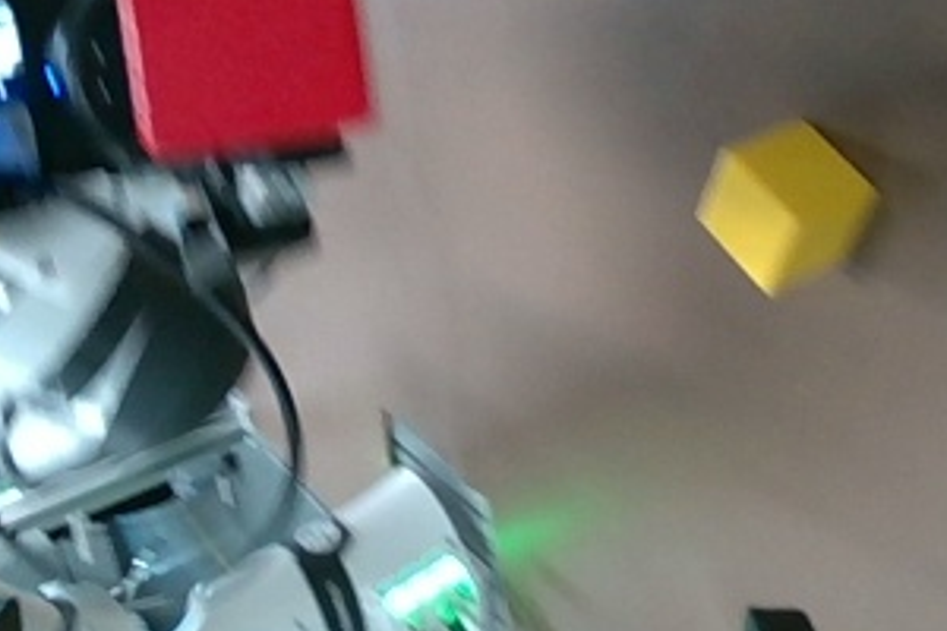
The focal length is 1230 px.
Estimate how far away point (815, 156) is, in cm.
54.7
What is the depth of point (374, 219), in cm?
107.0
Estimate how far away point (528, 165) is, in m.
0.802
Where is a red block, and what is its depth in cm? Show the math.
Pixel: (241, 26)
Endpoints: (127, 49), (359, 17)
Size in pixels = √((359 − 127)² + (49 − 17)²) = 234 px
Real size ≈ 4.1 cm
Distance = focal length × real size ÷ size in pixels = 1230 × 4.1 ÷ 234 = 21.6 cm
